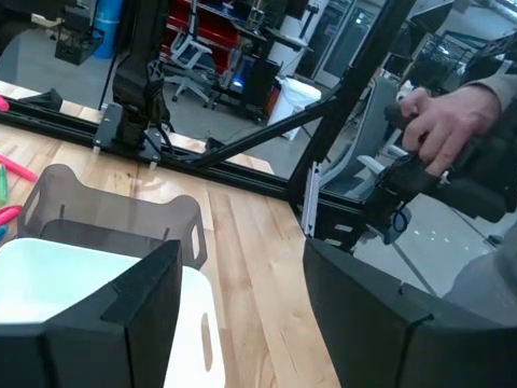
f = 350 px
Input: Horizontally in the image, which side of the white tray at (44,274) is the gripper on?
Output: right
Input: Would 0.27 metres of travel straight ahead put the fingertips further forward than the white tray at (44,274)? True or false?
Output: true
